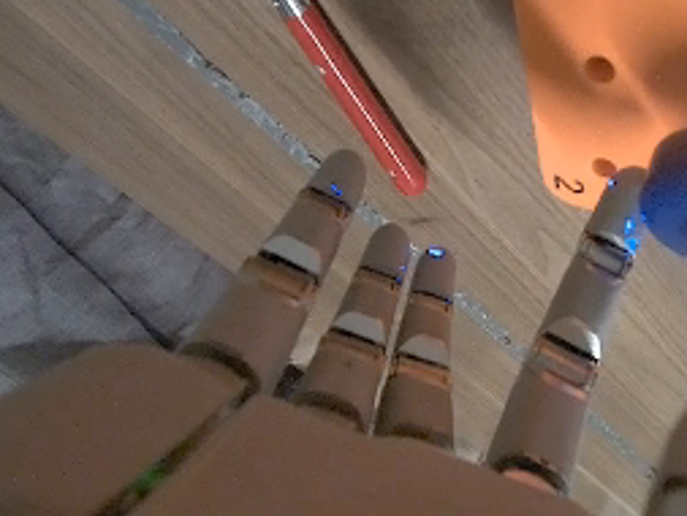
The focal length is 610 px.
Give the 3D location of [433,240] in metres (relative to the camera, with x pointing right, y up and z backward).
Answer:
(0.049, 0.008, -0.316)

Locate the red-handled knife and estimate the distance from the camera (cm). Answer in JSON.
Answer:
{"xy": [305, 12], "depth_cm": 21.5}

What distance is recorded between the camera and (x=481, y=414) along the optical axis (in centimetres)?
54.7

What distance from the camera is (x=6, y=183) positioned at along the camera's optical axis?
1.636ft

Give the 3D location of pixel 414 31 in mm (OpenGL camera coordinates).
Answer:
(25, 69, -203)

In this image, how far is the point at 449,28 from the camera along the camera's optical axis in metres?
0.193

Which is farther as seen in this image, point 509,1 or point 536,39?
point 509,1

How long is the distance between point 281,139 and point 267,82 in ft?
0.126

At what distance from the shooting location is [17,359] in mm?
505

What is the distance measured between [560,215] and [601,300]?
114 mm

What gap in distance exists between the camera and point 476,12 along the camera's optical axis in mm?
182

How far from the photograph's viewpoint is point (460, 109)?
0.221 metres

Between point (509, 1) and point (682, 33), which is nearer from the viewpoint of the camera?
point (682, 33)

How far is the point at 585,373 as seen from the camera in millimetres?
125

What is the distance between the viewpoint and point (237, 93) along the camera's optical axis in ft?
0.979

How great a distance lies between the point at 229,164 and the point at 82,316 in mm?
225

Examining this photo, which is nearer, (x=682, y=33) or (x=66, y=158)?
(x=682, y=33)

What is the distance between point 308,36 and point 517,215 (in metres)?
0.107
